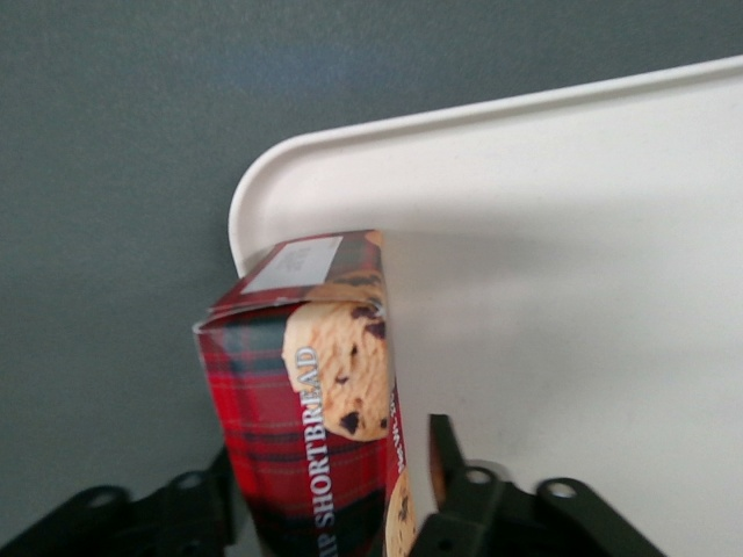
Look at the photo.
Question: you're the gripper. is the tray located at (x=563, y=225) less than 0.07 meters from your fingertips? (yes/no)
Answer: no

